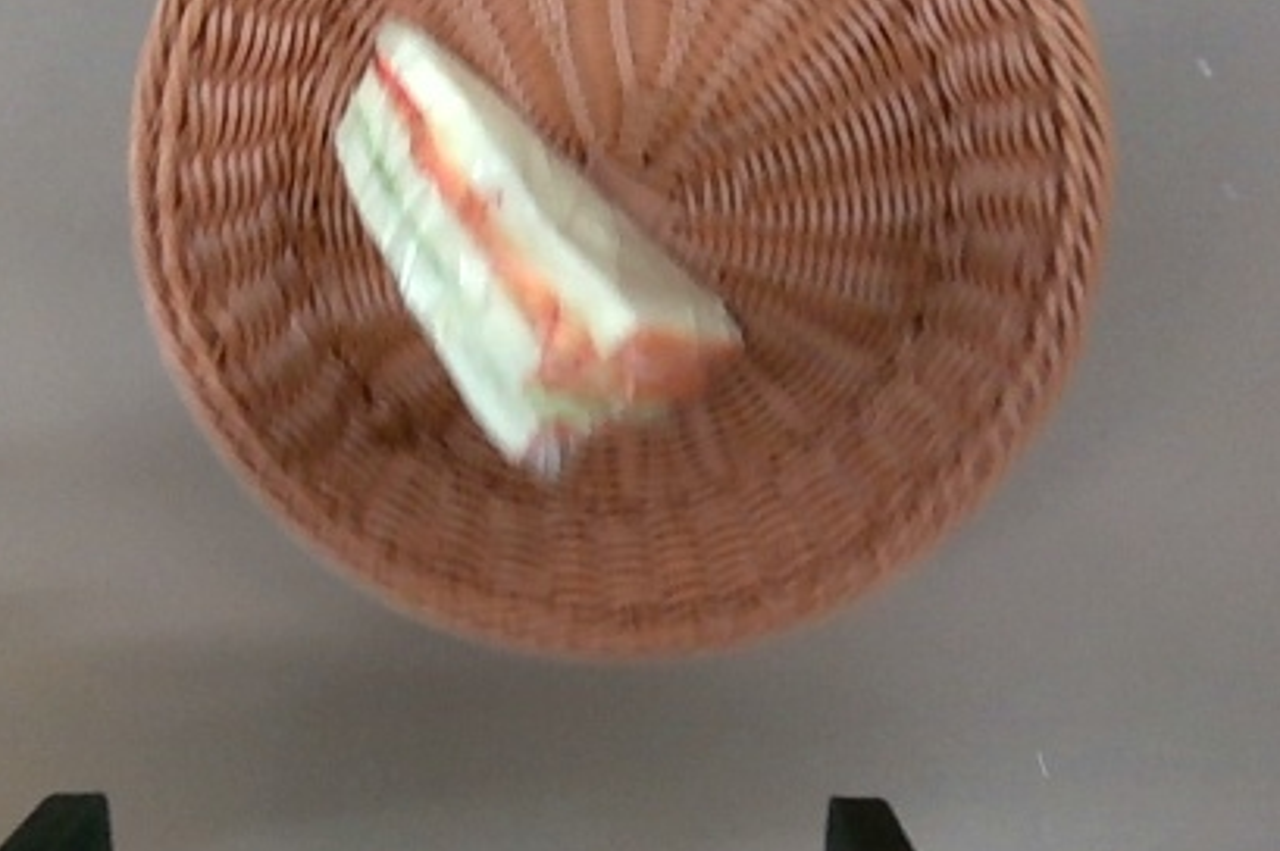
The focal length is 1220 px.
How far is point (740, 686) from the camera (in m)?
0.488
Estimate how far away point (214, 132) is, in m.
0.378
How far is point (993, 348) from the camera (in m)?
0.385
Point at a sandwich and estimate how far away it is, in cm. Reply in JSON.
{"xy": [530, 286], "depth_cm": 31.3}
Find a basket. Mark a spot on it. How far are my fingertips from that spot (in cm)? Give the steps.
Where the fingertips would meet: pixel (478, 815), depth ~ 16.3 cm
Basket: pixel (874, 35), depth ~ 37.9 cm
Ahead = object depth - fingertip depth = 37.9 - 16.3 = 21.6 cm
Right of the fingertips ~ 10.8 cm
Down from the fingertips ~ -17.5 cm
Total distance = sqrt(ahead**2 + right**2 + down**2) = sqrt(21.6**2 + 10.8**2 + (-17.5)**2) = 29.8 cm
